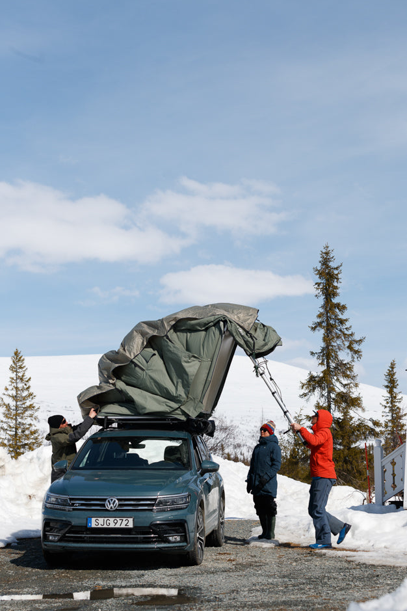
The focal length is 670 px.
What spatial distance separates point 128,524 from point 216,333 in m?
3.24

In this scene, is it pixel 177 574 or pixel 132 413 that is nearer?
pixel 177 574

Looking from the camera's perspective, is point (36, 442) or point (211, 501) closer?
point (211, 501)

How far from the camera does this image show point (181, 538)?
7417mm

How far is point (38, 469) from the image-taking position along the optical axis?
54.4 feet

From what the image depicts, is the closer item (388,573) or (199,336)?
(388,573)

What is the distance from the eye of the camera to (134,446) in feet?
28.8

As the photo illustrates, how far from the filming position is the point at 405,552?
903 centimetres

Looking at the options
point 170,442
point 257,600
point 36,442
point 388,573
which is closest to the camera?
point 257,600

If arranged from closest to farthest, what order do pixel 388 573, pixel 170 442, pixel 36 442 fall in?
pixel 388 573
pixel 170 442
pixel 36 442

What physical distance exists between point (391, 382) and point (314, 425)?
4680cm

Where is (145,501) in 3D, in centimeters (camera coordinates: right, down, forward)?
(-64, 217, 740)

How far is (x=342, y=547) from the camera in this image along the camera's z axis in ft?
31.7

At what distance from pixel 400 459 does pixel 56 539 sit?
31.7 ft

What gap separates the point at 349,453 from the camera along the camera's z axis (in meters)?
34.2

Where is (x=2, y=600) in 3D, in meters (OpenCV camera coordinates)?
(-1.82, 2.67, 6.04)

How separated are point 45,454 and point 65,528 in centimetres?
1037

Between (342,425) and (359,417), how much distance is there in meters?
1.47

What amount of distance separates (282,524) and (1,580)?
651 cm

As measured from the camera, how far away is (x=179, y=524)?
24.3ft

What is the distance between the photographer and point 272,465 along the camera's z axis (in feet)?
34.8

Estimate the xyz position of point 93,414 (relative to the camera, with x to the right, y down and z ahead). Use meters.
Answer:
(-1.59, 1.57, 9.67)

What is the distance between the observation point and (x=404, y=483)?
13427 mm
